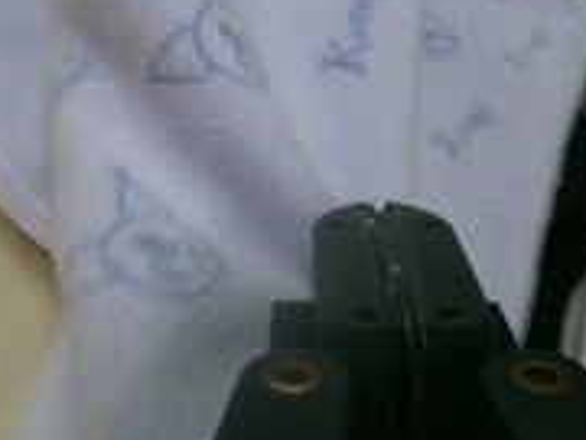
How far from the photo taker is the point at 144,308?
107mm

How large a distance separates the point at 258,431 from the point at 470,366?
27 mm

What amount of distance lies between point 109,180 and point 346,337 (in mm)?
58

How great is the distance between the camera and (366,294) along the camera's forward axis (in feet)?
0.279

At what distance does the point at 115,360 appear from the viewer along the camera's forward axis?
103 millimetres

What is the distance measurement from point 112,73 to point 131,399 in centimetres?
6.3

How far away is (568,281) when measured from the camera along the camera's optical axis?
26.7 centimetres

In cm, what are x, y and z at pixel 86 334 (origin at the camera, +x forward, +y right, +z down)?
(10.6, -3.1, 1.7)

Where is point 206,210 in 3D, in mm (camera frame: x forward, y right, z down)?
(124, -15, -2)

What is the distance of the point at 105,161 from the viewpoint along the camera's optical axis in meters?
0.122

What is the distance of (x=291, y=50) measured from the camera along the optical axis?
16.8 centimetres

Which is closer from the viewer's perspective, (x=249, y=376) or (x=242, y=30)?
(x=249, y=376)

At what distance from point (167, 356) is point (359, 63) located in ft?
0.312

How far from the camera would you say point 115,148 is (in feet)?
0.406

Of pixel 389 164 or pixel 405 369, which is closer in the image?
pixel 405 369

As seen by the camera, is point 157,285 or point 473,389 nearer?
point 473,389

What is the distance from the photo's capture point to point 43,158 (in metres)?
0.139
